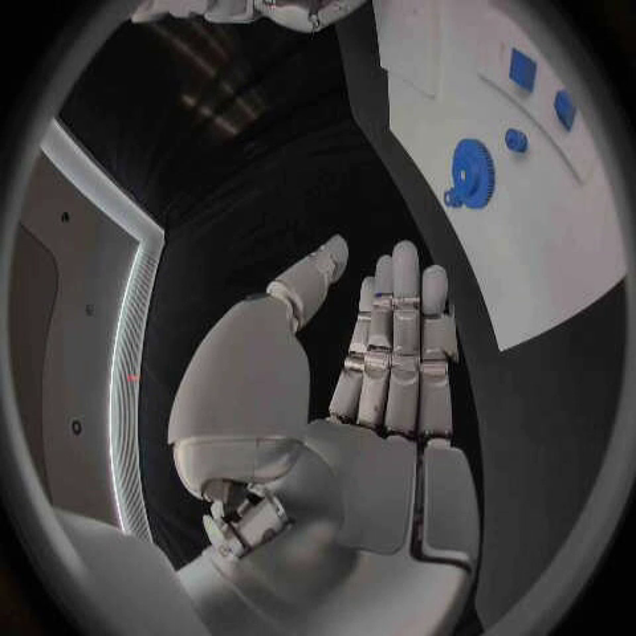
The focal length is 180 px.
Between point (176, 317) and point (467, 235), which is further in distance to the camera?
point (176, 317)

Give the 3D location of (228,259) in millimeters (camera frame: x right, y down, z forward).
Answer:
(-520, -269, 927)

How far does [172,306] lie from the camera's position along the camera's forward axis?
1020 millimetres

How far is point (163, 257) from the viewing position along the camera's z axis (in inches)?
48.45

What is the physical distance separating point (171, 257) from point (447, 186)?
5.734 ft

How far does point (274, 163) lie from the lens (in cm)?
99.8

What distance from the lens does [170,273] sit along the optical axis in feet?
3.690

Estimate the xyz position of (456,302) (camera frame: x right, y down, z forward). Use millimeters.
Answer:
(242, -22, 265)

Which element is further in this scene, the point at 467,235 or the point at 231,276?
the point at 231,276

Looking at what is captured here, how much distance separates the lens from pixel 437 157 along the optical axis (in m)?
0.183

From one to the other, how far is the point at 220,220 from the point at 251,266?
49.3cm

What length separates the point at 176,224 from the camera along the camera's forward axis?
1.261 m

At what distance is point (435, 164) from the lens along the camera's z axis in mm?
198

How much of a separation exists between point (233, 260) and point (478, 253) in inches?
40.25

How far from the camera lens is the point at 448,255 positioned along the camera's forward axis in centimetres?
25.4

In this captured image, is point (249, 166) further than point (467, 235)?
Yes

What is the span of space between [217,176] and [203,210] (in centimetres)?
24.2

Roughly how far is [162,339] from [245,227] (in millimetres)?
893

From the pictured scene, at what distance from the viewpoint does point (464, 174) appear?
13.1 cm

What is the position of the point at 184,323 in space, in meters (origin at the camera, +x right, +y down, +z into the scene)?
(-0.842, 0.029, 0.936)

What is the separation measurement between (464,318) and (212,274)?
1.137 m
